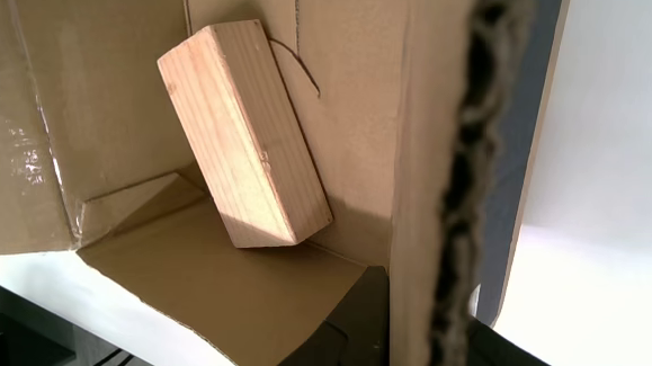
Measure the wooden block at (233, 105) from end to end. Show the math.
True size ≈ 12.5 cm
Endpoints: (203, 29), (289, 245)
Size in the image = √((289 - 203)² + (245 - 29)²) = 232 px
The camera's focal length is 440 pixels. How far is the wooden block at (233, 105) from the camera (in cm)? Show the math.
Distance = focal length × true size / size in the image = 440 × 12.5 / 232 = 23.7 cm
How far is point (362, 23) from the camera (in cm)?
22.4
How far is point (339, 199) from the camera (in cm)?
27.0
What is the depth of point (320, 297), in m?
0.243
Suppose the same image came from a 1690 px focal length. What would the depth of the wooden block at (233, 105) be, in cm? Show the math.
Distance = focal length × true size / size in the image = 1690 × 12.5 / 232 = 91.1 cm
